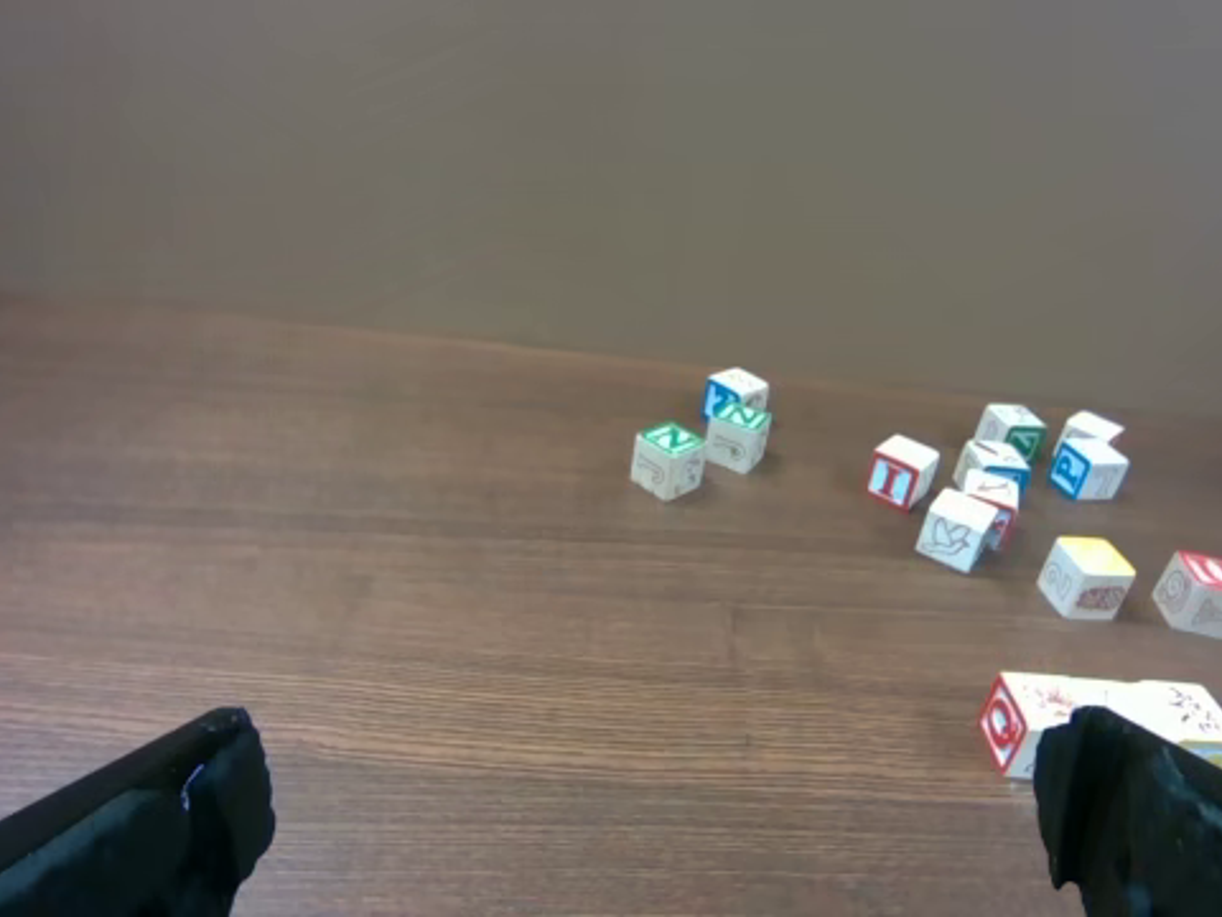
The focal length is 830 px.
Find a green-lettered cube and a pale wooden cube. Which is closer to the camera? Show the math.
Green-lettered cube: at (668, 457), depth ≈ 44.8 cm
Pale wooden cube: at (1085, 576), depth ≈ 40.3 cm
Compare the depths: 40.3 < 44.8
Closer: pale wooden cube
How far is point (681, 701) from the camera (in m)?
0.334
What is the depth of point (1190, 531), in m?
0.512
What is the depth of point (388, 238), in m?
0.576
